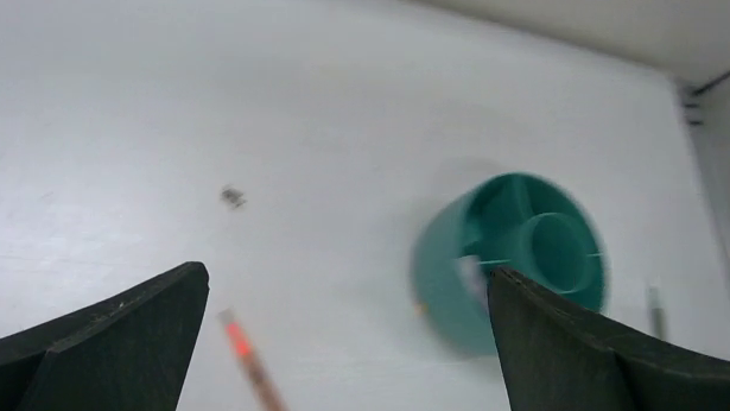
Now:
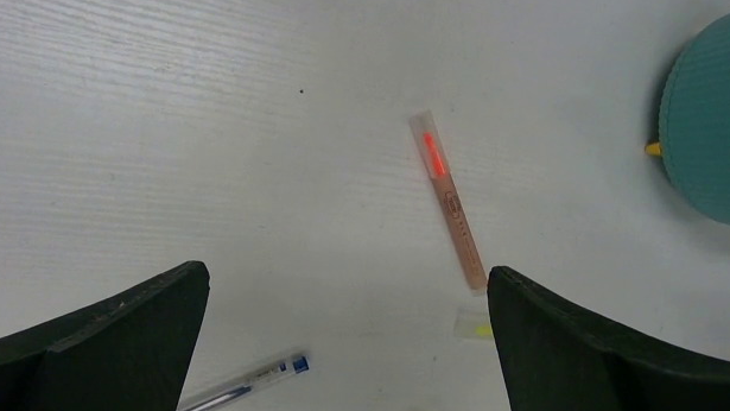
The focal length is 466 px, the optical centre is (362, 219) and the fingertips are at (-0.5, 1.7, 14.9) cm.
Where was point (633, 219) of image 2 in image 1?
[421, 364]
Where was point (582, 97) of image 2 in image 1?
[356, 277]
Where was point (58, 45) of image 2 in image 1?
out of view
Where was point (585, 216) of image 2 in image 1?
[378, 369]
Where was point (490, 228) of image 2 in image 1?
[297, 392]
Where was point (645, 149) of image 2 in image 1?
[418, 308]
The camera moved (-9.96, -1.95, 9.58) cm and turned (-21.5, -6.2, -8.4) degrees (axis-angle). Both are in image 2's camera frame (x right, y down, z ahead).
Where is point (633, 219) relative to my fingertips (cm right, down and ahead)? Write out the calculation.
Match in image 1: (421, 364)
Lens distortion: small
With the camera's turn undone = (421, 364) rotated by (21.5, 6.2, 8.4) degrees = (461, 196)
Parallax in x = 461 - 633 = -172 px
Pixels from centre = 461 - 362 = 99 px
Depth = (focal length * move right - pixels from centre * move ahead) / parallax = (466 * (-9.96) - 99 * 9.58) / (-172) = (-4641.36 - 948.42) / (-172) = -5589.78 / (-172) = 32.5 cm
Right of the camera ≈ 19.1 cm
Down from the camera ≈ 0.0 cm
Offset = (right, down, depth) - fingertips = (19.1, 0.0, 32.5) - (-0.5, 1.7, 14.9) = (19.6, -1.7, 17.6) cm
Is that point where the fingertips would close? no
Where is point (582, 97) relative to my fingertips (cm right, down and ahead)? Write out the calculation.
Match in image 1: (356, 277)
Lens distortion: small
With the camera's turn undone = (356, 277) rotated by (21.5, 6.2, 8.4) degrees = (412, 102)
Parallax in x = 412 - 582 = -170 px
Pixels from centre = 412 - 362 = 50 px
Depth = (focal length * move right - pixels from centre * move ahead) / parallax = (466 * (-9.96) - 50 * 9.58) / (-170) = (-4641.36 - 479) / (-170) = -5120.36 / (-170) = 30.1 cm
Right of the camera ≈ 14.4 cm
Down from the camera ≈ -8.0 cm
Offset = (right, down, depth) - fingertips = (14.4, -8.0, 30.1) - (-0.5, 1.7, 14.9) = (14.9, -9.7, 15.2) cm
Is that point where the fingertips would close? no
